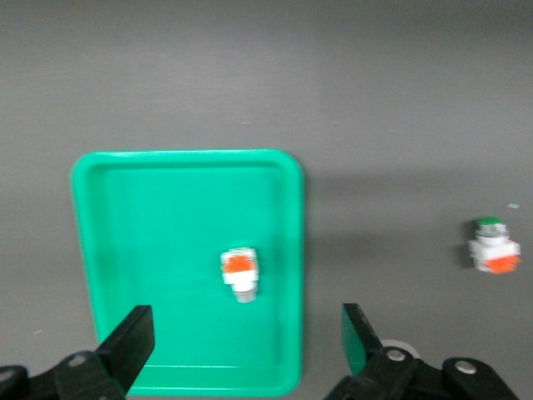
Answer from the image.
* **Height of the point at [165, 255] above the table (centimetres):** 0.0
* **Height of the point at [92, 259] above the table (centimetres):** 2.9
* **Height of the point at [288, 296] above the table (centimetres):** 2.9
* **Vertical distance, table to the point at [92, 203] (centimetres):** 2.1
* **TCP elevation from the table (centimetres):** 24.2
